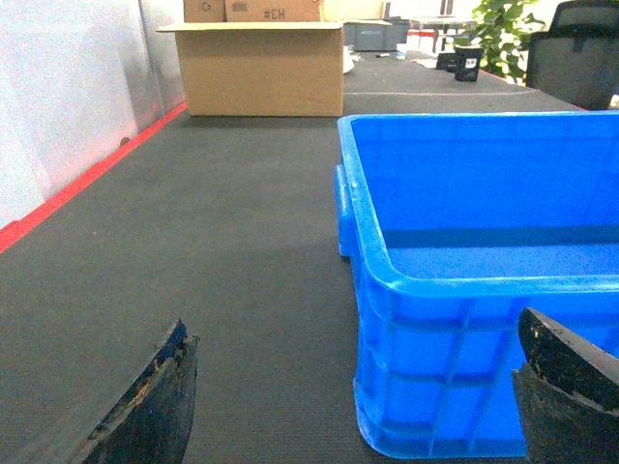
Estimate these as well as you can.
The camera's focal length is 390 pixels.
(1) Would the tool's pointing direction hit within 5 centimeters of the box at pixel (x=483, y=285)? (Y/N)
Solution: N.
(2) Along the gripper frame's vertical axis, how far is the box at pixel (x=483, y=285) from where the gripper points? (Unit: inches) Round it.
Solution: 2 inches down.
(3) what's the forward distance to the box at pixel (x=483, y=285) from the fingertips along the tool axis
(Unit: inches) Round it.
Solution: 3 inches.
